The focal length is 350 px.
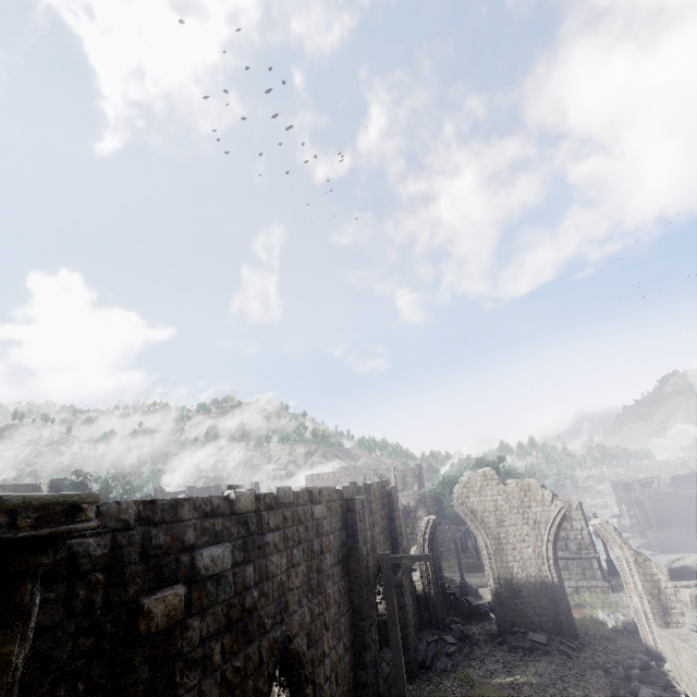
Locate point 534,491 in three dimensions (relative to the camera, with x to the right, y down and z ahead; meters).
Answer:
(9.67, 7.45, 18.14)

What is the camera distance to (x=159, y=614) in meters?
4.48

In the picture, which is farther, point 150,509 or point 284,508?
point 284,508

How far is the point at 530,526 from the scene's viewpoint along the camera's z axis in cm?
1772

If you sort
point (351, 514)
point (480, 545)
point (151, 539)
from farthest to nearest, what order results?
point (480, 545)
point (351, 514)
point (151, 539)

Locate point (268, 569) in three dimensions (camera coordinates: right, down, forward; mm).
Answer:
(-1574, 4336, 6852)

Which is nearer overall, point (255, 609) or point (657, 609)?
point (255, 609)

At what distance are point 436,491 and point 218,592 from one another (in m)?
48.0

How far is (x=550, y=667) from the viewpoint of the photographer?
13.8 metres

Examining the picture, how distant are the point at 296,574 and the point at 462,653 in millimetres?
12901

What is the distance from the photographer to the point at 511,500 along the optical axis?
723 inches

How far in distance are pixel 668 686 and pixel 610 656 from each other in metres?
3.83

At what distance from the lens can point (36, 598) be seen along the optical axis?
8.45ft

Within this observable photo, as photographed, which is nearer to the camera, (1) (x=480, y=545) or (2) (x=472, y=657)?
(2) (x=472, y=657)

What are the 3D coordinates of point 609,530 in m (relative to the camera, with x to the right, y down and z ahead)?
(12.38, 8.66, 16.55)

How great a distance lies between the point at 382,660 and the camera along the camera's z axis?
12.2 meters

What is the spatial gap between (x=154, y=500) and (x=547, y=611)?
1966 cm

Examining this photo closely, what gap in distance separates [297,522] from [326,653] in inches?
123

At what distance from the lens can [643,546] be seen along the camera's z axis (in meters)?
53.8

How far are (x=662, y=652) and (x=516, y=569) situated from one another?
230 inches

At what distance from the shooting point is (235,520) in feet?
20.7

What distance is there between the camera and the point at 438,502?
1890 inches

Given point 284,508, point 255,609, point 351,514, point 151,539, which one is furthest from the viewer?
point 351,514
